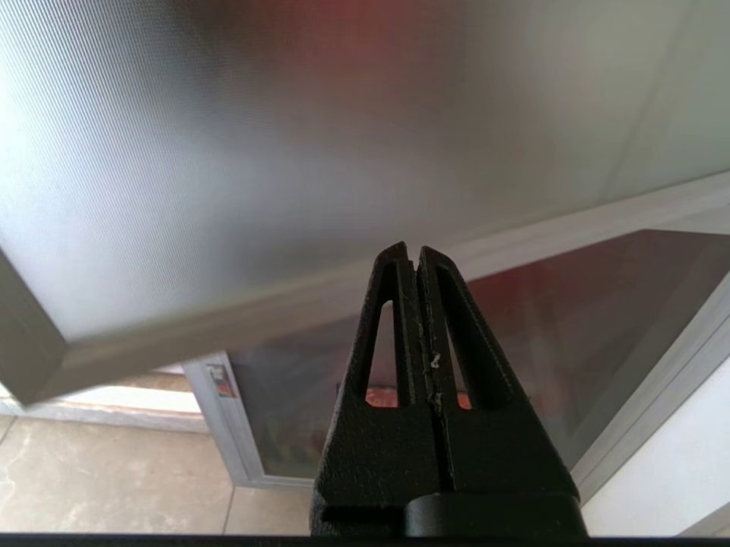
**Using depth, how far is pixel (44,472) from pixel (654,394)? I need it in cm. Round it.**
It's about 131 centimetres.

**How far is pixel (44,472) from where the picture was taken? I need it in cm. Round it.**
I'd say 118 centimetres.

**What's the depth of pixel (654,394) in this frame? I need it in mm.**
That's 668 millimetres.

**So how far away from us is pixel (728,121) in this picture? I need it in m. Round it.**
Roughly 0.36 metres from the viewpoint.

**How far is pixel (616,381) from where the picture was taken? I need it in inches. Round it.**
Roughly 26 inches from the viewpoint.

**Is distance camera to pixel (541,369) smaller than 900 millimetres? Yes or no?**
yes

